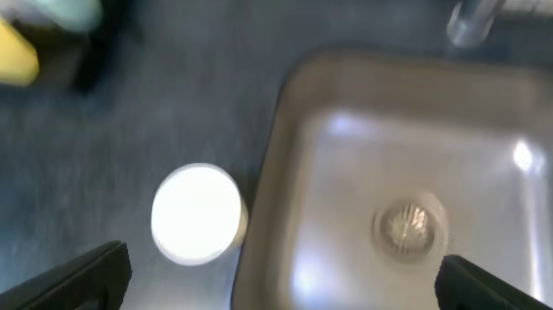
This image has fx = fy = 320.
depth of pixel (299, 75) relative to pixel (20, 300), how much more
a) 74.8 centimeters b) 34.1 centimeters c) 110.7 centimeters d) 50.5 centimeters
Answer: b
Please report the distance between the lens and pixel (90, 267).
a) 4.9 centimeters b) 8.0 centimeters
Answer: b
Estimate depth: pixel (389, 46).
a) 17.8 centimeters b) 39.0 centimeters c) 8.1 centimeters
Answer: b
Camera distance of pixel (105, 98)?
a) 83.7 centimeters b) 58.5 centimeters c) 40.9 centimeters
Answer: c
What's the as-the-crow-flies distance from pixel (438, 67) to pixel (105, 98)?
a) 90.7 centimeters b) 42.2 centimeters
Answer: b
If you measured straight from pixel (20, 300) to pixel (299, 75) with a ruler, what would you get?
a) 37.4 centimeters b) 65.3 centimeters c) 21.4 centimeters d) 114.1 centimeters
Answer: a
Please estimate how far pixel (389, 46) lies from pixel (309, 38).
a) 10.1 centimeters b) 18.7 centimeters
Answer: a
